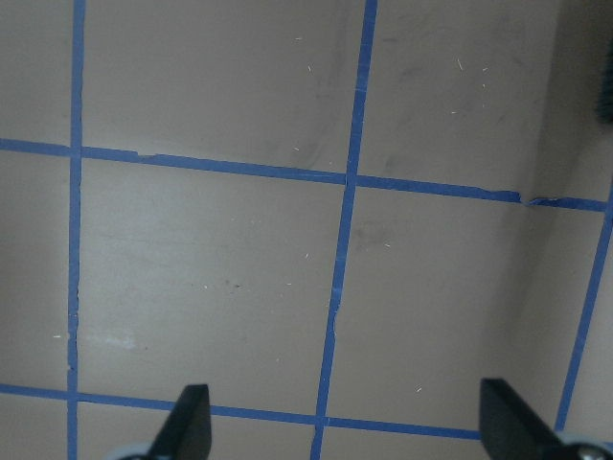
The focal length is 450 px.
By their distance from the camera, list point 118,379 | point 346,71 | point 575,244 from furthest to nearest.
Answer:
1. point 118,379
2. point 575,244
3. point 346,71

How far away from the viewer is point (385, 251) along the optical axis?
407 millimetres

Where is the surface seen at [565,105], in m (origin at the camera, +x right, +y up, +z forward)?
(0.222, 0.108, 0.382)

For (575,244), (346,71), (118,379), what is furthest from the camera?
(118,379)

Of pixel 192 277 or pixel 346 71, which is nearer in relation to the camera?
pixel 346 71

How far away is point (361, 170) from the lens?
393 mm

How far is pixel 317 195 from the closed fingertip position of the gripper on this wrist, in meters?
0.254

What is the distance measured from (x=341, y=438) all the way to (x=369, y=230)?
212 mm

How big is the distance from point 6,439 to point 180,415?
44.8cm

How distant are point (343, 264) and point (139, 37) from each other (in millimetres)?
263

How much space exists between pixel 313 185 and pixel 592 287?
27.6 cm

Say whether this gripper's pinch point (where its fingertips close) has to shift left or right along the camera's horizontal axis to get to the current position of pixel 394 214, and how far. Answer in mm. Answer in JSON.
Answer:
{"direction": "right", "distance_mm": 66}

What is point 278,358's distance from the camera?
427mm

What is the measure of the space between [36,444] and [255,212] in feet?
1.075

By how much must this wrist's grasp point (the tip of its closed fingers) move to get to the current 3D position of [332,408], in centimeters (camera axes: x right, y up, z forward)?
(1.3, -11.6, 27.7)

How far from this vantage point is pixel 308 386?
1.420 feet

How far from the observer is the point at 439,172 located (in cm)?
39.3

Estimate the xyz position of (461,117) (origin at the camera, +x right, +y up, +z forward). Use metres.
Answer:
(0.133, 0.099, 0.384)

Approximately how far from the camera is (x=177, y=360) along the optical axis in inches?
16.86

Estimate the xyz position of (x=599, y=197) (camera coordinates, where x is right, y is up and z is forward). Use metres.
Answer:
(0.261, 0.030, 0.397)

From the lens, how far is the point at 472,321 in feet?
1.377

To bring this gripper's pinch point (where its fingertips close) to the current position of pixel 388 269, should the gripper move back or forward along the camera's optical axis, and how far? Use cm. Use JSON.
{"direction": "forward", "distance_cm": 25.0}

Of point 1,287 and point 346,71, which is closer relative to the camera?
point 346,71

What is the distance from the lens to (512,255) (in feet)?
1.336

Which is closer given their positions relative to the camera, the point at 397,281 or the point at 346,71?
the point at 346,71

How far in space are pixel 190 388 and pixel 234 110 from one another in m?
0.288

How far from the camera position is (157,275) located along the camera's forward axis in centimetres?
41.2
